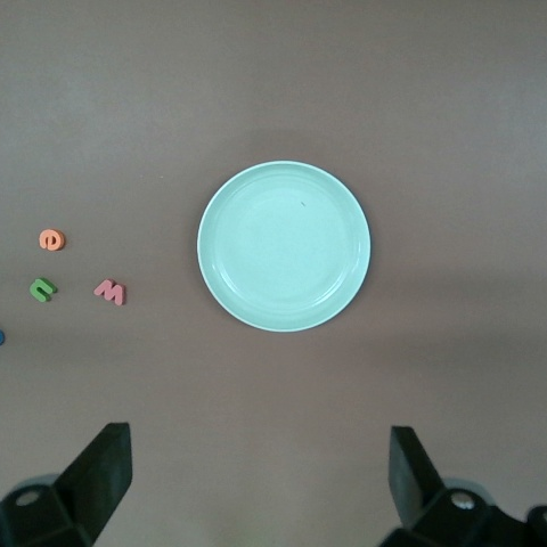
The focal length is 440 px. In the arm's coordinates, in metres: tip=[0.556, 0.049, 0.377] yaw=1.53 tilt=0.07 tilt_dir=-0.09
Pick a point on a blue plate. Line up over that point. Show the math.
Blue plate: pixel (284, 245)
Spot straight below the gripper: (282, 267)
Gap right in the picture ≈ 0.002 m
Gap up in the picture ≈ 0.027 m
Picture right, in the arm's axes = (cos(yaw), sin(yaw)) = (cos(1.53), sin(1.53)) = (0.041, 0.999)
Picture up, in the arm's axes = (-sin(yaw), cos(yaw)) = (-0.999, 0.041)
Move = gap right × picture right + gap up × picture up = 0.002 × (0.041, 0.999) + 0.027 × (-0.999, 0.041) = (-0.027, 0.003) m
New position = tip + move = (0.556, 0.049) + (-0.027, 0.003) = (0.529, 0.052) m
Length of the move = √((-0.027)² + 0.003²) = 0.027 m
Already lined up (within 0.02 m)? 0.027 ≥ 0.02, so no
